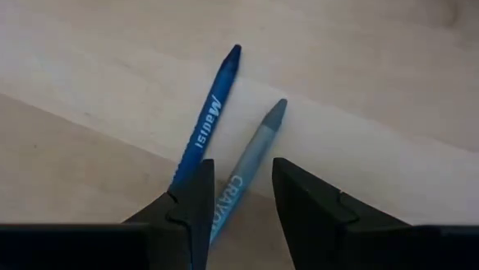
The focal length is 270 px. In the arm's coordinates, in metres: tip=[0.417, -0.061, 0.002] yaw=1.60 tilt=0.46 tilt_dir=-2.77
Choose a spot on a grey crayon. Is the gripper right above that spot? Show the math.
Grey crayon: pixel (251, 156)
Going straight down, the gripper lands at: (244, 166)
Error right in the picture ≈ 0.003 m
Error up in the picture ≈ 0.004 m
Picture right, in the arm's axes = (cos(yaw), sin(yaw)) = (cos(1.60), sin(1.60)) = (-0.029, 1.000)
Picture up, in the arm's axes = (-sin(yaw), cos(yaw)) = (-1.000, -0.029)
Move = error right × picture right + error up × picture up = 0.003 × (-0.029, 1.000) + 0.004 × (-1.000, -0.029) = (-0.004, 0.003) m
New position = tip + move = (0.417, -0.061) + (-0.004, 0.003) = (0.413, -0.058) m
Length of the move = √((-0.004)² + 0.003²) = 0.005 m
Lined up (within 0.02 m)? 0.005 < 0.02, so yes
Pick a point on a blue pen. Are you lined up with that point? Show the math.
Blue pen: pixel (204, 130)
Going straight down, the gripper lands at: (244, 166)
Error right in the picture ≈ -0.018 m
Error up in the picture ≈ 0.016 m
Picture right, in the arm's axes = (cos(yaw), sin(yaw)) = (cos(1.60), sin(1.60)) = (-0.029, 1.000)
Picture up, in the arm's axes = (-sin(yaw), cos(yaw)) = (-1.000, -0.029)
Move = error right × picture right + error up × picture up = -0.018 × (-0.029, 1.000) + 0.016 × (-1.000, -0.029) = (-0.015, -0.018) m
New position = tip + move = (0.417, -0.061) + (-0.015, -0.018) = (0.402, -0.079) m
Length of the move = √((-0.015)² + (-0.018)²) = 0.023 m
Lined up (within 0.02 m)? 0.023 ≥ 0.02, so no
